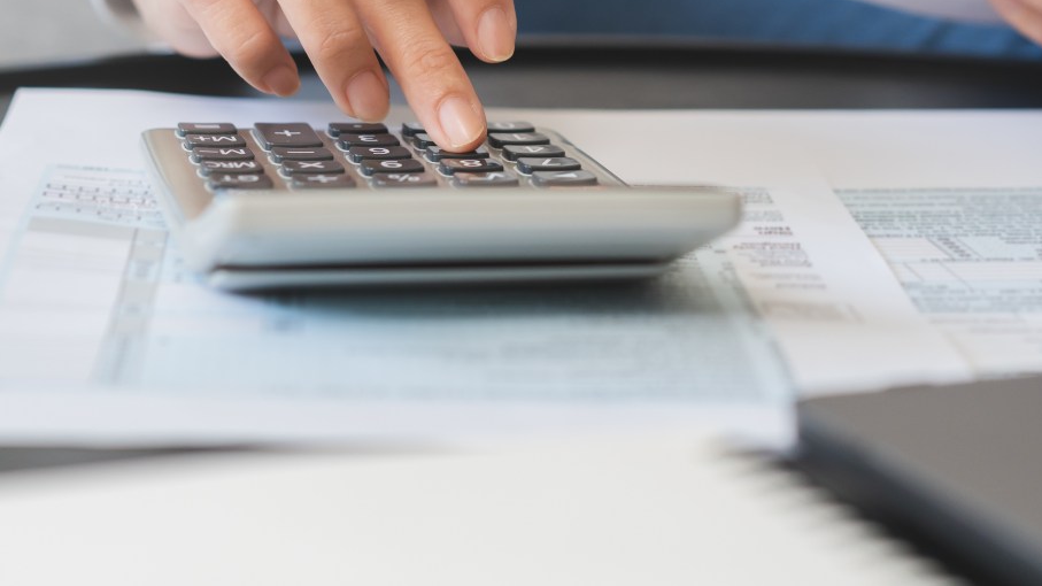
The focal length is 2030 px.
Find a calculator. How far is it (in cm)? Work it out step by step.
Pixel: (413, 207)
Edges: (156, 191), (735, 223)
Apparent span = sqrt((735 - 156)**2 + (223 - 191)**2) = 580 px
Real span ~ 12.5 cm
Depth = focal length * real span / apparent span = 2030 * 12.5 / 580 = 43.8 cm
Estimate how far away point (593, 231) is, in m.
0.433
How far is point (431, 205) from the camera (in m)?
0.425
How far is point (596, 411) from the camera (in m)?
0.404
